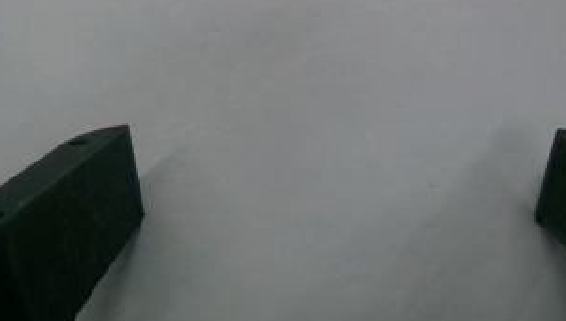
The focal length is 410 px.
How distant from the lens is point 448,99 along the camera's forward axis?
107 millimetres

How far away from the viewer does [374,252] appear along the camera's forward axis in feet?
0.305

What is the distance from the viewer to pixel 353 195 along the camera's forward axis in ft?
0.323

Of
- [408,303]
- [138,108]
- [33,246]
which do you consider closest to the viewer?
[33,246]

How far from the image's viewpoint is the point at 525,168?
99mm

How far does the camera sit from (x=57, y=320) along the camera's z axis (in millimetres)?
65

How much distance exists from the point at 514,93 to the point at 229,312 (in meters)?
0.092

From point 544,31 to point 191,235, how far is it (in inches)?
4.46

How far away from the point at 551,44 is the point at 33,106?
0.144 meters

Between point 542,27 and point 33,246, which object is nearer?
point 33,246

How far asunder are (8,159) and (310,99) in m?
0.077

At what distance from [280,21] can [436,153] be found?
0.059 m

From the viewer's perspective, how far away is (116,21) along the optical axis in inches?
4.76

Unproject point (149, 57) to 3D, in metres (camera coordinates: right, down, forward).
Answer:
(-0.037, -0.029, 0.116)

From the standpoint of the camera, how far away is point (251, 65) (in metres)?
0.114

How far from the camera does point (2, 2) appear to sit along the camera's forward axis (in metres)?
0.125

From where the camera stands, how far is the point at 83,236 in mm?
70

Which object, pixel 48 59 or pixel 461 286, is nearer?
pixel 461 286

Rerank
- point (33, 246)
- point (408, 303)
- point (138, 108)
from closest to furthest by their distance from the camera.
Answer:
point (33, 246) < point (408, 303) < point (138, 108)

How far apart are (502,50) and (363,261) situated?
0.073 meters

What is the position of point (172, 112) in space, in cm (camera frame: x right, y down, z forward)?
(-2.9, -1.3, 10.9)

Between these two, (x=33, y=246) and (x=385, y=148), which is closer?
(x=33, y=246)

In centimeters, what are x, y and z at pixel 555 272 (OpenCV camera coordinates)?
(6.3, 2.6, 8.9)
